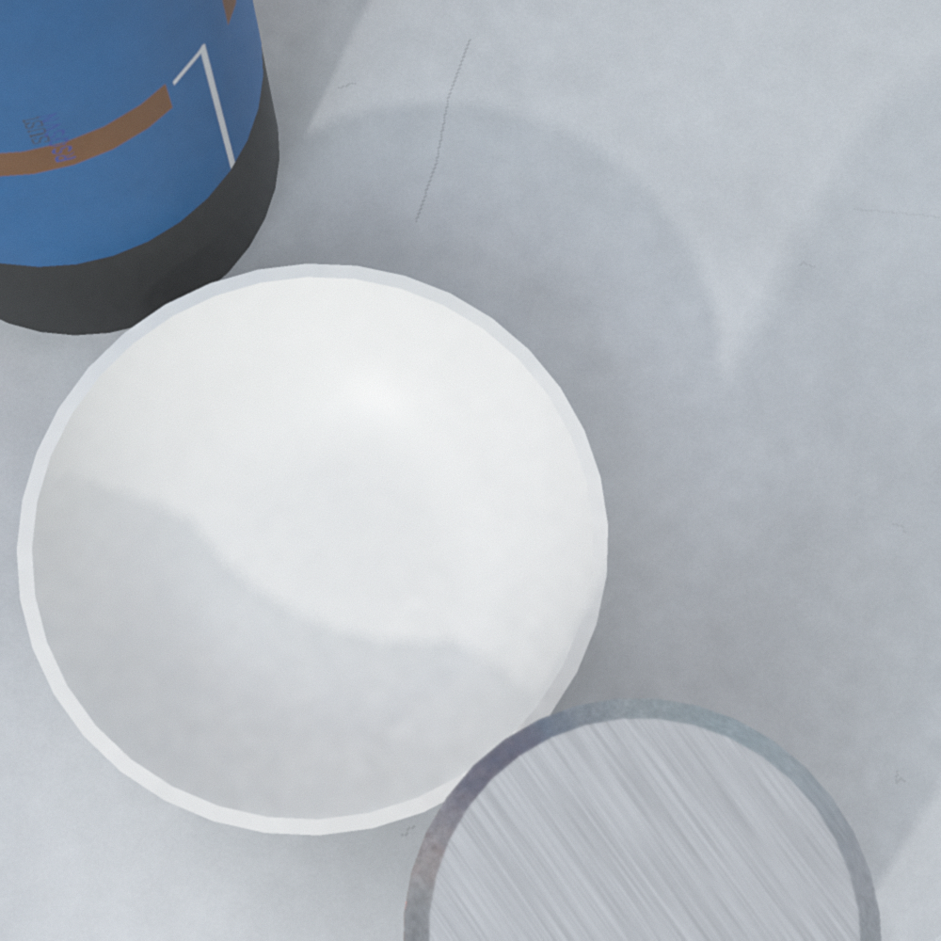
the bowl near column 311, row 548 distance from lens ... 44.3 centimetres
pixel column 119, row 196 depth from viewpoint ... 40.2 centimetres
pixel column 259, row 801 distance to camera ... 40.7 centimetres
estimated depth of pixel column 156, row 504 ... 44.1 centimetres
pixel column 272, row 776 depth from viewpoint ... 41.8 centimetres
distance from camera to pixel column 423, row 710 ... 42.9 centimetres
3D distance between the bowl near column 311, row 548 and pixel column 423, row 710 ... 4.4 centimetres
